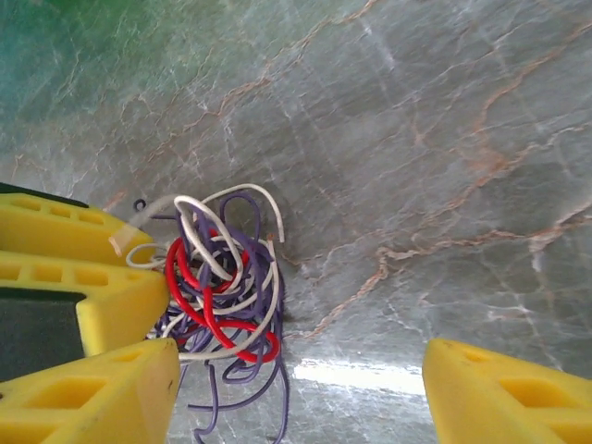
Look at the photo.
Roughly how much farther back than the spot at x=104, y=349 is the spot at x=226, y=381? Give it in cm.
Answer:
6.4 cm.
Which one is more in the foreground, the spot at x=66, y=135 or the spot at x=105, y=390?
Answer:
The spot at x=105, y=390.
How far back from the lens is the spot at x=421, y=276? Give it in cm.
Answer:
12.5 cm.
Between the spot at x=438, y=203 and the spot at x=137, y=23, how far is it? Give it in cm.
Answer:
18.3 cm.
Which has more distance from the camera: the spot at x=438, y=203 or the spot at x=137, y=23?
Answer:
The spot at x=137, y=23.
Say how far the spot at x=226, y=381 is from the spot at x=66, y=135. Give it in cm.
Answer:
18.9 cm.
How far is the spot at x=105, y=390 away from the spot at x=104, y=349? Give it in cm.
Answer:
4.8 cm.
